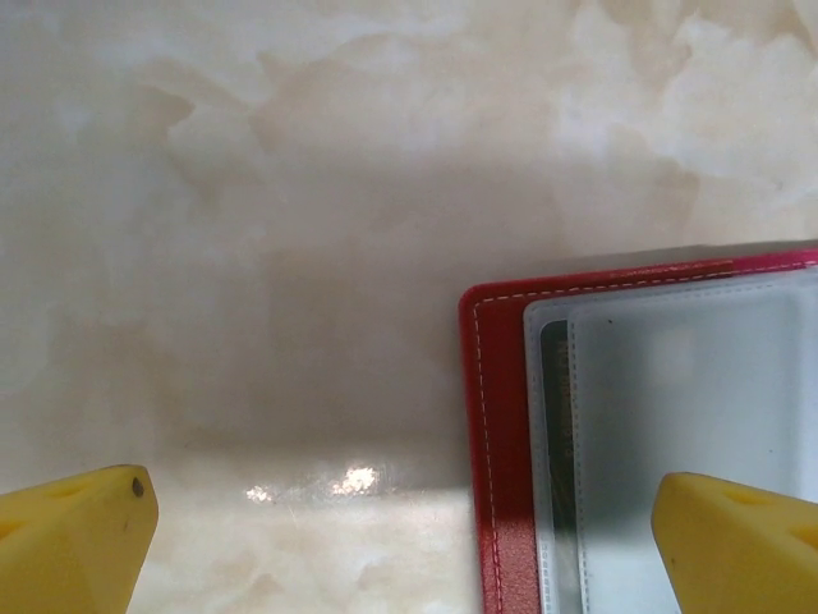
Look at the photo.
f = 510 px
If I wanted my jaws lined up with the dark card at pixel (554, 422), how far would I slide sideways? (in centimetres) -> Right 3.1 cm.
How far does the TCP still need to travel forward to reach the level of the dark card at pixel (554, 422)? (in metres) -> 0.016 m.
